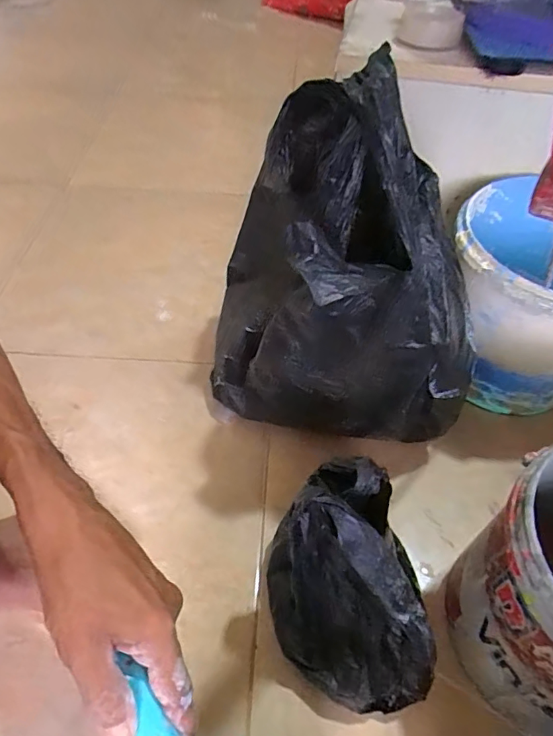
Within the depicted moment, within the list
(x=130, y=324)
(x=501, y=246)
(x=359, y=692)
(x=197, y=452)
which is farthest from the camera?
(x=130, y=324)

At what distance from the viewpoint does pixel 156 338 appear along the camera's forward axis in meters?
0.663

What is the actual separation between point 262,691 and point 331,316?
0.314 meters

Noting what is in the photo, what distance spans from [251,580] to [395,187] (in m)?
0.362

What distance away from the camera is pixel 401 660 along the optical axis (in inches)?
14.32

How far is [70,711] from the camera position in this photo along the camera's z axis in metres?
0.388

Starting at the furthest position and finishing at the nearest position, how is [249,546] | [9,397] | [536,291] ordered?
[249,546]
[536,291]
[9,397]

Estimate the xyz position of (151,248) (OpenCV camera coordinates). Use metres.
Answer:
(-0.208, -0.200, 0.814)

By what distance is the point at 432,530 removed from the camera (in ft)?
1.620

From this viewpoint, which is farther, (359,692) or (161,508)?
(161,508)

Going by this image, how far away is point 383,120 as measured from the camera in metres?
0.308

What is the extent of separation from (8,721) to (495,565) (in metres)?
0.396

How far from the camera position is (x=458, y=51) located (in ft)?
1.666

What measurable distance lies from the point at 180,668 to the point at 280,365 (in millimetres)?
241

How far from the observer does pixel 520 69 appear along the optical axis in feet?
1.533

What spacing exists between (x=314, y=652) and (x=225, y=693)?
0.083m

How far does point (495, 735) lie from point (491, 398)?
12.63 inches

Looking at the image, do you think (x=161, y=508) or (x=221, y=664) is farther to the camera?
(x=161, y=508)

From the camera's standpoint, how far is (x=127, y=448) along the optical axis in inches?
21.45

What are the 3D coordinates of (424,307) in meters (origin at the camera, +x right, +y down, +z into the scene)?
(0.109, -0.045, 0.361)

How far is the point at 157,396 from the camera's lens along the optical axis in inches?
23.30

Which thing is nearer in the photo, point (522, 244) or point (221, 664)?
point (221, 664)

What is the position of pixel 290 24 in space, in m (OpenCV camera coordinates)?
(0.042, -1.073, 1.520)
